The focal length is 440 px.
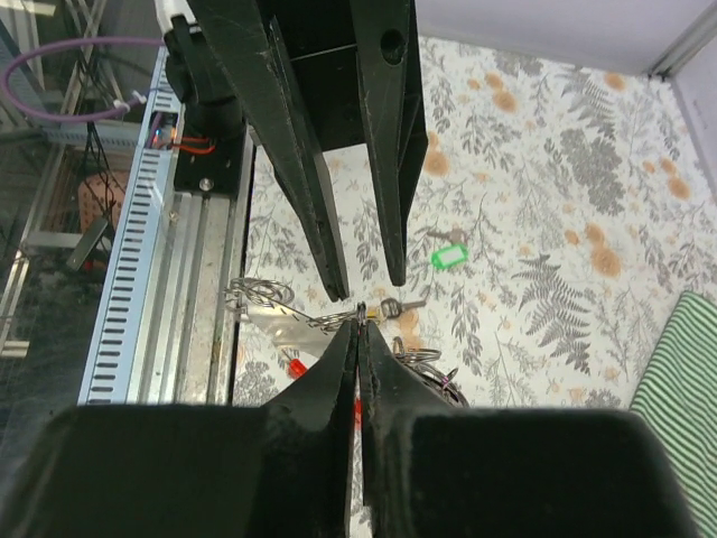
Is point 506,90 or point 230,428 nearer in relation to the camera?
point 230,428

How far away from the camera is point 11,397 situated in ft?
1.250

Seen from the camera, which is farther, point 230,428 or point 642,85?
point 642,85

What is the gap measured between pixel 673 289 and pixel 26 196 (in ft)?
2.783

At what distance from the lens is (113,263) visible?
1.457 ft

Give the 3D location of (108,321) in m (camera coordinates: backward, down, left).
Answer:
(-0.423, 0.046, 0.247)

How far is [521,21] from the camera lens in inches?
28.83

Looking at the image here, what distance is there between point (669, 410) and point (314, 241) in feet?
1.794

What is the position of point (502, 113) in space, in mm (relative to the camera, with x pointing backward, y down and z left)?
(-652, -239, -209)

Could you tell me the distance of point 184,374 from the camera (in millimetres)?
420

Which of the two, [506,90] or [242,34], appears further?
[506,90]

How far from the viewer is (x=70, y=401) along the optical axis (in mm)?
390

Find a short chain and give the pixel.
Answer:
(424, 358)

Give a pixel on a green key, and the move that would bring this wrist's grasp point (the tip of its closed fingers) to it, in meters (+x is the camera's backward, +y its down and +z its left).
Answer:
[450,258], offset (-0.380, -0.037, -0.107)

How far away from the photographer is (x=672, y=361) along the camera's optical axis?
53.8cm

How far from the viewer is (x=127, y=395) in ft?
1.320

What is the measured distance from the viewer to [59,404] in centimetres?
38.7

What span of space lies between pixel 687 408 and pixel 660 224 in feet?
0.874

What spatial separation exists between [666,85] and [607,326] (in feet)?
1.691
